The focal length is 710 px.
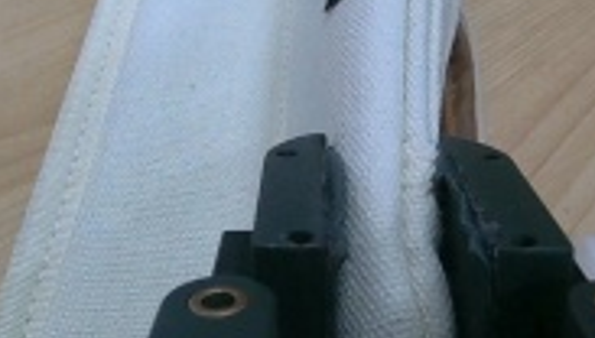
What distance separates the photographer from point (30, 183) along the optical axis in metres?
0.186

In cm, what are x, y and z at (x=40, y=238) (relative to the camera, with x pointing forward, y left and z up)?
(17.4, 6.2, -1.7)

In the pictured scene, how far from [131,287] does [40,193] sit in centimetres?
3.6

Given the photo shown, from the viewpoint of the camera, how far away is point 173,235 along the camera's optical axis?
0.177 metres

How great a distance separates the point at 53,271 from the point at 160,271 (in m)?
0.025

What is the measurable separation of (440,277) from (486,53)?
16.9 cm

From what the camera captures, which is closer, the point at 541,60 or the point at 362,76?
the point at 362,76

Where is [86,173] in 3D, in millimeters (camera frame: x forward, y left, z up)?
(186, 54, -2)

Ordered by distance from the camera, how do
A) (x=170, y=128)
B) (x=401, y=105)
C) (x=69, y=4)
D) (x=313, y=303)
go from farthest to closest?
(x=69, y=4) > (x=170, y=128) > (x=401, y=105) > (x=313, y=303)

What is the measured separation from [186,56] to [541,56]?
129 mm

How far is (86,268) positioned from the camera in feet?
0.559

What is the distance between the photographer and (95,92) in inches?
7.92

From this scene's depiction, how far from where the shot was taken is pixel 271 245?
8.2 cm

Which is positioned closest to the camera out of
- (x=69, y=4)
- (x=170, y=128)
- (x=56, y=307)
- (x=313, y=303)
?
(x=313, y=303)

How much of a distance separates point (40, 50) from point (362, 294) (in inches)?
5.94

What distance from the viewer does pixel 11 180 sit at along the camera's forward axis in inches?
7.29

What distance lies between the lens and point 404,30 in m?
0.134

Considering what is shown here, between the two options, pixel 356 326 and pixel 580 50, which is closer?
pixel 356 326

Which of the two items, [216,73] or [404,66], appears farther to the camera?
[216,73]

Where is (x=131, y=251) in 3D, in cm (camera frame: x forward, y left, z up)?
(17.3, 4.0, -2.0)

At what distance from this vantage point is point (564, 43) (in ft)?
0.857

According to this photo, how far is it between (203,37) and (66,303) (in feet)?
0.290

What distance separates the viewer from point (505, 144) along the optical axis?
0.226 m
